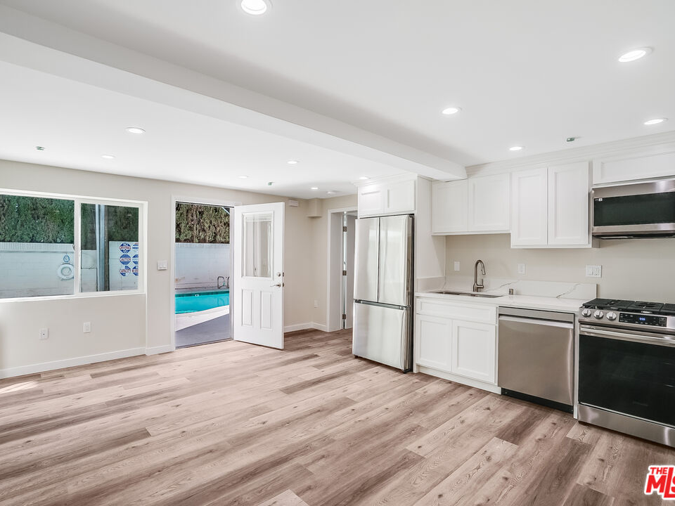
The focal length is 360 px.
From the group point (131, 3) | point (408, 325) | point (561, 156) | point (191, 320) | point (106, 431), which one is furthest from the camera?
point (191, 320)

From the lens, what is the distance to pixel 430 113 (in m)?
2.62

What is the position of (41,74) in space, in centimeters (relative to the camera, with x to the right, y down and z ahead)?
(-165, -99, 193)

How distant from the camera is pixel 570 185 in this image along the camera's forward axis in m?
3.45

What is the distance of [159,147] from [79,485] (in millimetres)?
2654

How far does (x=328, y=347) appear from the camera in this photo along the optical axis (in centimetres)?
523

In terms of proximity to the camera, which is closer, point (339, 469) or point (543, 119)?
point (339, 469)

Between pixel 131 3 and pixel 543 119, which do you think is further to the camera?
pixel 543 119

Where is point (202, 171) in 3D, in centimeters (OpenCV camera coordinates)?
(-164, -99, 432)

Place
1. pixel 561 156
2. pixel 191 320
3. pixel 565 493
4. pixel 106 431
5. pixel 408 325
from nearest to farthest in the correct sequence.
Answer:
1. pixel 565 493
2. pixel 106 431
3. pixel 561 156
4. pixel 408 325
5. pixel 191 320

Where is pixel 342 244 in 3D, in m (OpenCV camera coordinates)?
(0.08, -0.16, 6.39)

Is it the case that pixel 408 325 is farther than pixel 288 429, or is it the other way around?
pixel 408 325

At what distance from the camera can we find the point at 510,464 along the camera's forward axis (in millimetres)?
2413

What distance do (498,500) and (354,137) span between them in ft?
8.30

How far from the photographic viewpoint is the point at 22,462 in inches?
89.6

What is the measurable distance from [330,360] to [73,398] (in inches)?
107

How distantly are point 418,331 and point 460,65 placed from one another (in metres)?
2.93

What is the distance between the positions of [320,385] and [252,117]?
2.69 meters

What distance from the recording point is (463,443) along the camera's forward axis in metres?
2.66

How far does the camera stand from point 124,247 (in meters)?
4.69

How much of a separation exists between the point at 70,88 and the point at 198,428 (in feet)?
8.23

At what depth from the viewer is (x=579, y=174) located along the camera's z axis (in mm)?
3402

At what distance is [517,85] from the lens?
2.19 m
